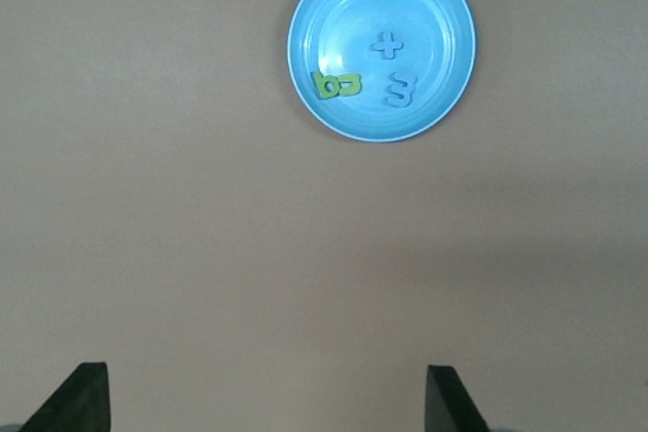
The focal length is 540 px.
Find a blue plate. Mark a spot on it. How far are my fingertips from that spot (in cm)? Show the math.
Where the fingertips would meet: at (267, 395), depth ≈ 16.4 cm
Blue plate: at (381, 42), depth ≈ 59.0 cm
Ahead = object depth − fingertip depth = 59.0 − 16.4 = 42.6 cm
Right of the fingertips ≈ 9.9 cm
Down from the fingertips ≈ -22.8 cm
Straight-line distance = √(ahead² + right² + down²) = √(42.6² + 9.9² + (-22.8)²) = 49.3 cm
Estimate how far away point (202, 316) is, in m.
0.66
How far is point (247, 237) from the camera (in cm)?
63.8
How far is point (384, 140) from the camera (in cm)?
58.8
